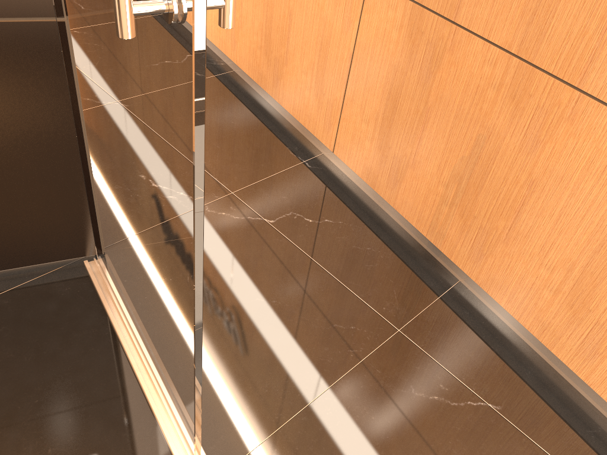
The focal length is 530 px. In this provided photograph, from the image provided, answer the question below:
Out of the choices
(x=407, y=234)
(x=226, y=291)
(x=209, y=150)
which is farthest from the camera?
(x=209, y=150)

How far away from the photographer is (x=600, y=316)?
1.65 m

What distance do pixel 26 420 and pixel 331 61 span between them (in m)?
1.86

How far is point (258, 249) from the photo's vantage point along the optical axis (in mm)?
2181

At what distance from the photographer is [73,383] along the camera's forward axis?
1628 mm

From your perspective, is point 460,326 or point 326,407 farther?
point 460,326

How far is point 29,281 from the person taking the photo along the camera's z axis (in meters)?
1.90

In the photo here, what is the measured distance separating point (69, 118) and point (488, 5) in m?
1.35

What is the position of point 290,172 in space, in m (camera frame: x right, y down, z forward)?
(-0.07, -0.28, 2.63)

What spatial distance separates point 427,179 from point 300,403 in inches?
39.8

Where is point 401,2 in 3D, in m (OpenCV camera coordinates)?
(0.37, -0.85, 1.97)

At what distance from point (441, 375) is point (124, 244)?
115cm

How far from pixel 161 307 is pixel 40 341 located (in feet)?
2.28

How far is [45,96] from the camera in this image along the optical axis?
152 cm

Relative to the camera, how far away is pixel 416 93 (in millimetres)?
2038

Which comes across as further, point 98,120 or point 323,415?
point 323,415

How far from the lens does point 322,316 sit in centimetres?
196

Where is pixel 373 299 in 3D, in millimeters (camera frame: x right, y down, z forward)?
(273, 282, 2059)

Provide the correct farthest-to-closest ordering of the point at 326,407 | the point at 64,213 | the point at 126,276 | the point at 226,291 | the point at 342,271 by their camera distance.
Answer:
the point at 342,271
the point at 226,291
the point at 64,213
the point at 326,407
the point at 126,276

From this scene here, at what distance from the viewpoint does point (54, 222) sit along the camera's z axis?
1804 mm

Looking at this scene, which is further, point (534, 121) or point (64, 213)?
point (64, 213)

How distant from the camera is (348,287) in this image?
2.09 metres

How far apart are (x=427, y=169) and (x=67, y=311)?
1.44 meters
